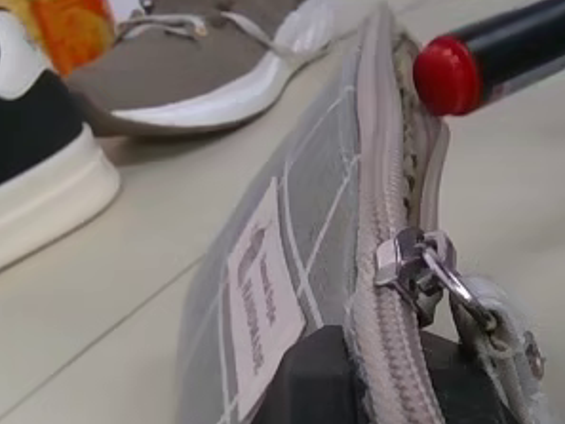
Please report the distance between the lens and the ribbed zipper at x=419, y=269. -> 8.0 cm
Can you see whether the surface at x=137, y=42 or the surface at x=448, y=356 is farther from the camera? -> The surface at x=137, y=42
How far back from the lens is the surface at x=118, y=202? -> 41.9 cm
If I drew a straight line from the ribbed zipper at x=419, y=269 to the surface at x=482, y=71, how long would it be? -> 9.8 cm
